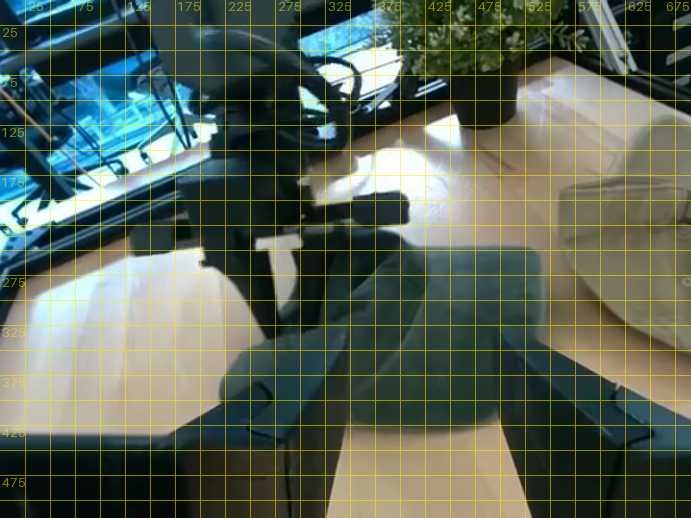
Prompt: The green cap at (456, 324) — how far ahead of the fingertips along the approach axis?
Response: 0.18 m

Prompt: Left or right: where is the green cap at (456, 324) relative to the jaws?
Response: Right

